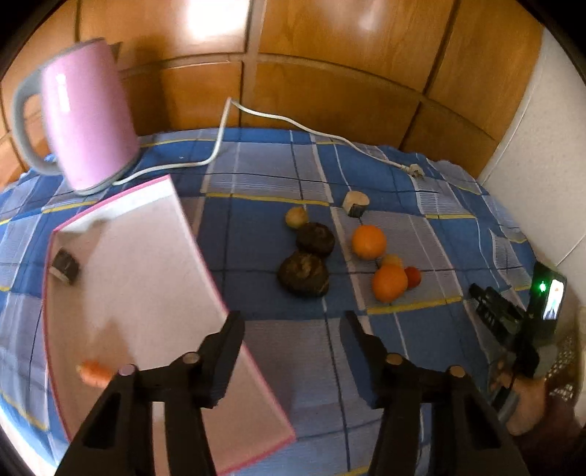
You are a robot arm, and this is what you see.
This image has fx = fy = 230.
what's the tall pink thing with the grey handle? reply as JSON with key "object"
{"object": "kettle or jug"}
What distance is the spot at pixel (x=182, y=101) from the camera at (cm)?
I'd estimate 33.6 centimeters.
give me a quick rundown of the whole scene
A table with a checked cloth holds a pink-rimmed pale tray or board, a pink jug-like vessel and a scatter of round fruit-like items. A white cable runs across the back in front of brown panels. Black gripper fingers show at the bottom, and a hand is at the right by a small black device with a lit screen.
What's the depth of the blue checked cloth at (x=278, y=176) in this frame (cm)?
Estimated at 31.8 centimeters.
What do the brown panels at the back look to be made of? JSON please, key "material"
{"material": "wood"}
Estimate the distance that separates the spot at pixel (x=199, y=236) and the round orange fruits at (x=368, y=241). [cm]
That's roughly 18.6 centimeters.
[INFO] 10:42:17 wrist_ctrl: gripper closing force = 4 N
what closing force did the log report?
4 N
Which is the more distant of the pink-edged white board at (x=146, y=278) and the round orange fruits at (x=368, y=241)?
I'd go with the round orange fruits.
